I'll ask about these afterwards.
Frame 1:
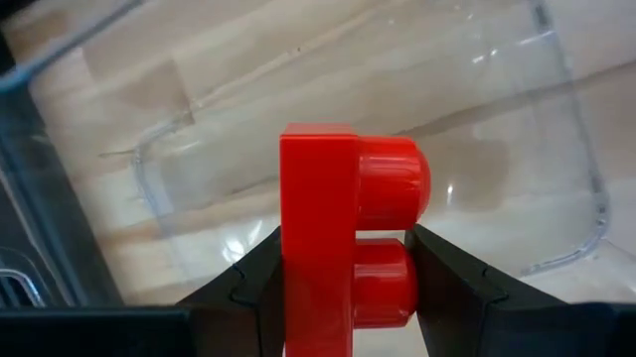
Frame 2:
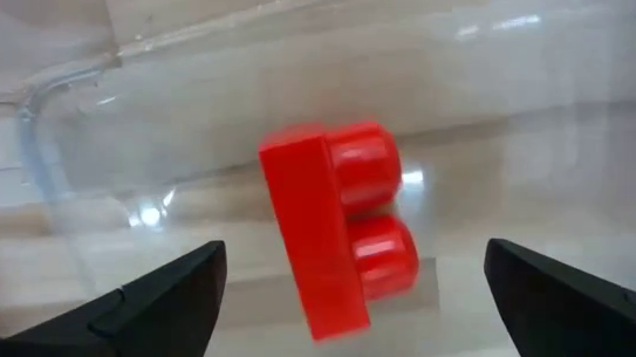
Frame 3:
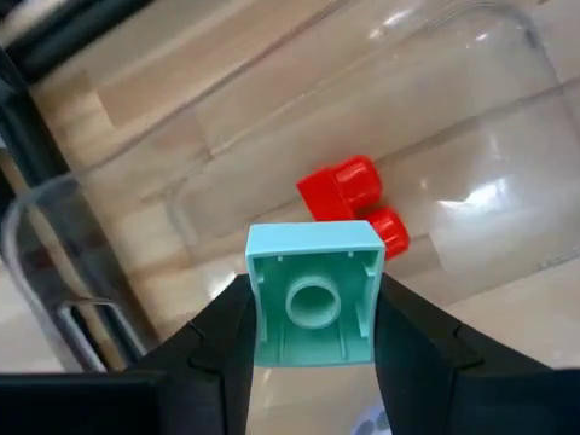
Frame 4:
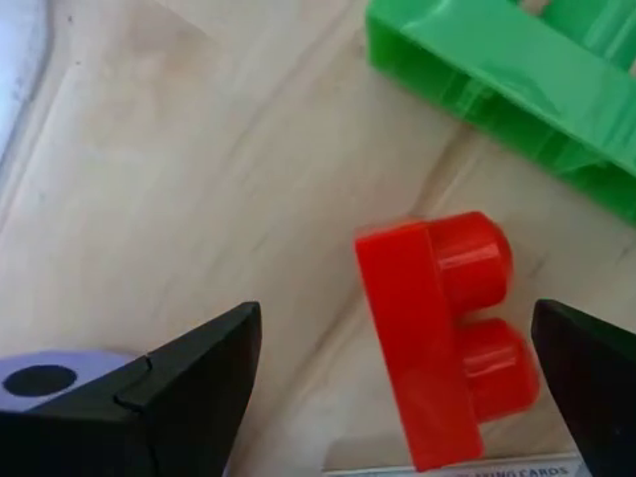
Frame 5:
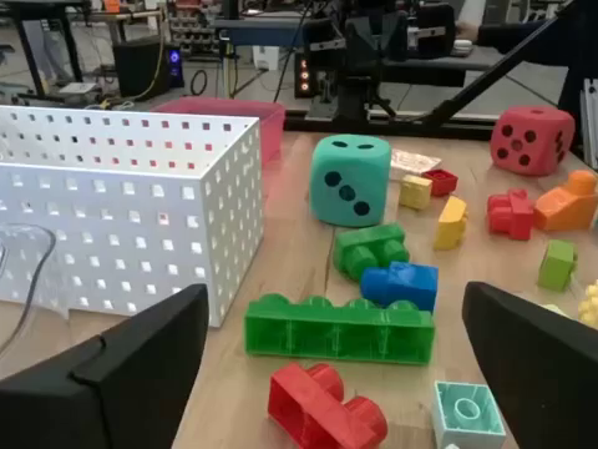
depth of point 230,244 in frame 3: 25.3 centimeters
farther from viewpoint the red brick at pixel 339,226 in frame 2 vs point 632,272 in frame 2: point 632,272 in frame 2
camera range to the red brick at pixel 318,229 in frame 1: 7.8 centimeters
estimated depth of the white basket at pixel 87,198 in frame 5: 25.9 centimeters
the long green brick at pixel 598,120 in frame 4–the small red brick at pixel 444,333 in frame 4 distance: 6.0 centimeters
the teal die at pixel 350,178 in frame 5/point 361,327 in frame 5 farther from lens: the teal die at pixel 350,178 in frame 5
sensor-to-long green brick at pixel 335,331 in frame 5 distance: 26.9 centimeters
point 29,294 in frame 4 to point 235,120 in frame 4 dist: 10.0 centimeters
